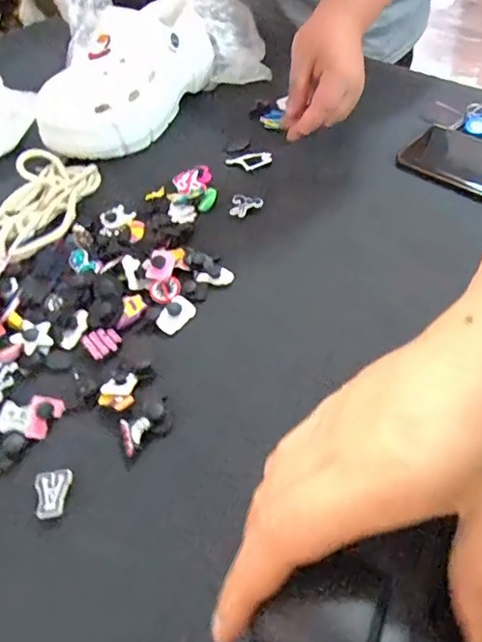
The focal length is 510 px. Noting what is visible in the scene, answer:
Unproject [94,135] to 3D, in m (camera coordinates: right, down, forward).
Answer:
(-0.149, -0.190, 0.514)

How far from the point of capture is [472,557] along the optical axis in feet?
0.559

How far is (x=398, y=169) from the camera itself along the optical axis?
18.36 inches

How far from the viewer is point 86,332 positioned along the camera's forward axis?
0.399m

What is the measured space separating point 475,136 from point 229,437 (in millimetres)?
386

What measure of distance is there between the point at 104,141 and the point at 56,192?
72 mm

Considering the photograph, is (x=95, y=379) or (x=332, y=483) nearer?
(x=332, y=483)

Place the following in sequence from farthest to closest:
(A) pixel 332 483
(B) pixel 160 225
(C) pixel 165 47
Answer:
(C) pixel 165 47 > (B) pixel 160 225 > (A) pixel 332 483

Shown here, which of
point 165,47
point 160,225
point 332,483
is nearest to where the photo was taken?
point 332,483

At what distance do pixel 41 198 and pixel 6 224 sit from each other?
4.1 centimetres

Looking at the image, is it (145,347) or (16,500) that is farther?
(145,347)

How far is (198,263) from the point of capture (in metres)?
0.426

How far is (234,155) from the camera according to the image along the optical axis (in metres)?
0.520

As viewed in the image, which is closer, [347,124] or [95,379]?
[95,379]

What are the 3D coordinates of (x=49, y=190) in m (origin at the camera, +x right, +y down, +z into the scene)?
(-0.191, -0.132, 0.515)

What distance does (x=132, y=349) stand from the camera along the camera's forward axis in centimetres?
38.7

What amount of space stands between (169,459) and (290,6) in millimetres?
732

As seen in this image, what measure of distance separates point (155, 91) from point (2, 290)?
26.4cm

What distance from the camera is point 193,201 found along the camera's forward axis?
0.478m

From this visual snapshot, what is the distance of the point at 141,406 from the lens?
1.163 ft

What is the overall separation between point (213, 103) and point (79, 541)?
488 millimetres

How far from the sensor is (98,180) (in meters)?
0.525

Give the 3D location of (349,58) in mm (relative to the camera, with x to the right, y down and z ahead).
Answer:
(104, -255, 462)
